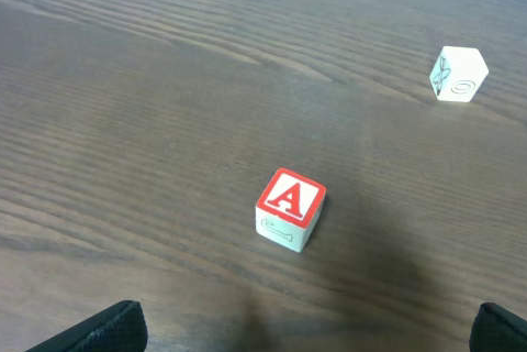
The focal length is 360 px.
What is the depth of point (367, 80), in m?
0.295
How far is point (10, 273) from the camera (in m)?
0.183
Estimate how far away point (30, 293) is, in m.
0.179
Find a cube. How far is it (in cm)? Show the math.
Pixel: (289, 205)
Edges: (273, 239), (304, 177)
Span in the image = √((304 − 273)² + (239 − 177)²) = 69 px
True span ≈ 3.9 cm
Distance = focal length × true span / span in the image = 360 × 3.9 / 69 = 20.3 cm
